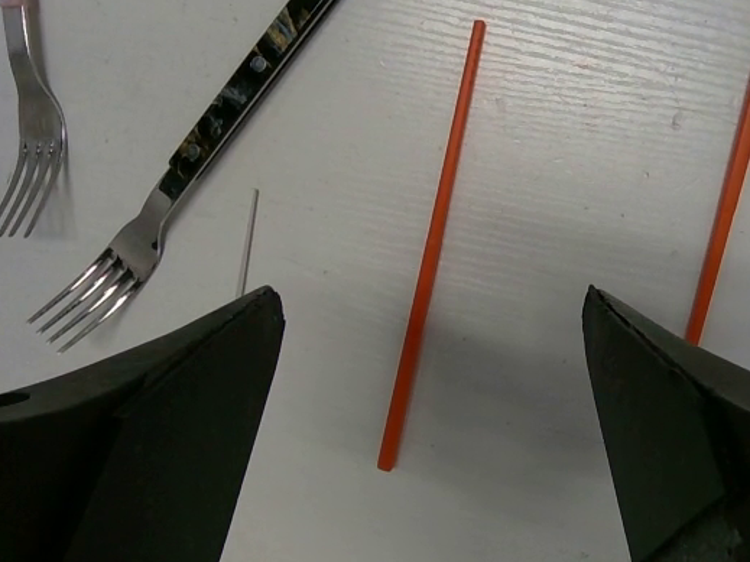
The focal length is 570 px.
[request] Does the end effector need a leftward or rightward shift to align with the black-handled fork seen at (129, 260)? Tell me briefly.
[reply] Left, that's it.
[request] Along the gripper's pointing direction, how far is the fingertip plane from the black-handled fork seen at (129, 260) (centimeters)? Roughly is fine. Tell me briefly.
[reply] Looks like 7 centimeters.
